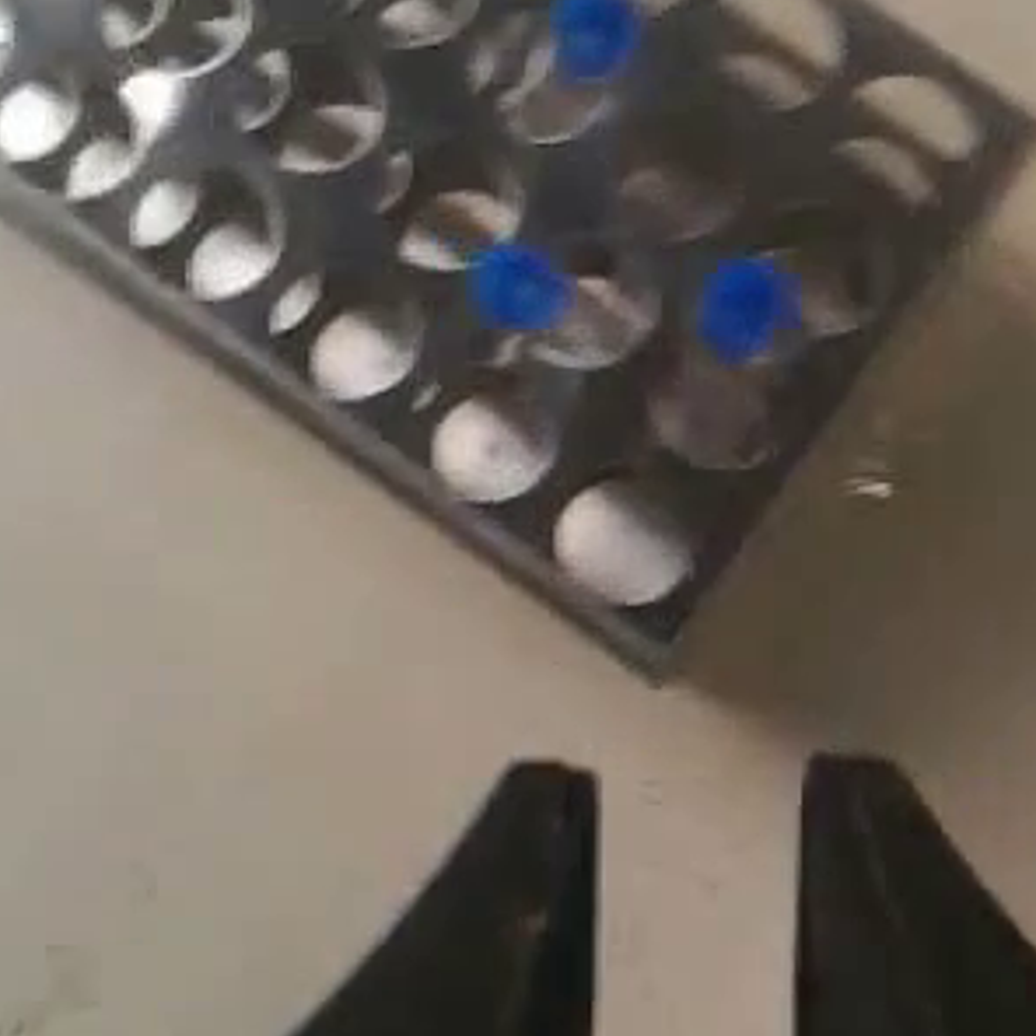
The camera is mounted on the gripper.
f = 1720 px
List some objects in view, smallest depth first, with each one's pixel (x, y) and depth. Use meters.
1. blue capped tube: [516, 288], 0.232 m
2. blue capped tube: [747, 313], 0.235 m

